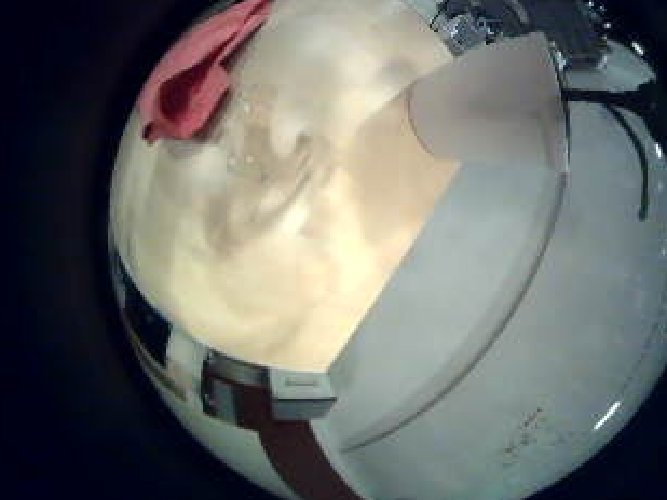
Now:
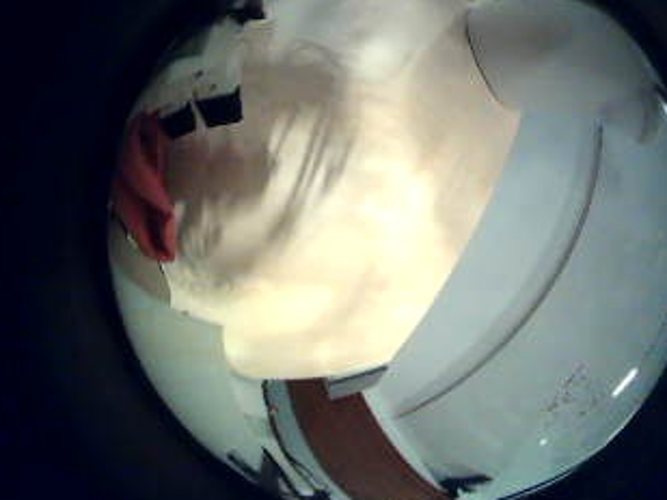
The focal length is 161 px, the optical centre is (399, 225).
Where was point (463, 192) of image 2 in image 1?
[390, 222]
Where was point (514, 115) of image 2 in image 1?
[451, 165]
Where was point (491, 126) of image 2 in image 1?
[422, 175]
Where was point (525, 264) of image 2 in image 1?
[478, 307]
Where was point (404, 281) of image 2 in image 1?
[335, 284]
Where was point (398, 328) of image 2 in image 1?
[330, 334]
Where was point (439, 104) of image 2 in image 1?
[373, 157]
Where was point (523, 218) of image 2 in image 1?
[480, 264]
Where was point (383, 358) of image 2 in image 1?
[317, 367]
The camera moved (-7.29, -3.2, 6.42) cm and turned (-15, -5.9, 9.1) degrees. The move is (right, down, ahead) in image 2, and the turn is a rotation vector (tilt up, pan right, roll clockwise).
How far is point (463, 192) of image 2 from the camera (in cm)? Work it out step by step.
In image 1: (390, 222)
Lens distortion: small
Corrected for the turn = (390, 222) rotated by (15, 5.9, -9.1) degrees = (403, 179)
Parallax in x = 403 − 463 = -60 px
Pixels from centre = 403 − 399 = 4 px
Depth = (focal length × move right − pixels from centre × move ahead) ÷ parallax = (161 × (-7.29) − 4 × 6.42) ÷ (-60) = (-1173.69 − 25.68) ÷ (-60) = -1199.37 ÷ (-60) = 20.0 cm
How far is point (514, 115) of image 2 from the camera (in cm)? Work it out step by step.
In image 1: (451, 165)
Lens distortion: too large to triangulate
Estimated depth ≈ 18.8 cm
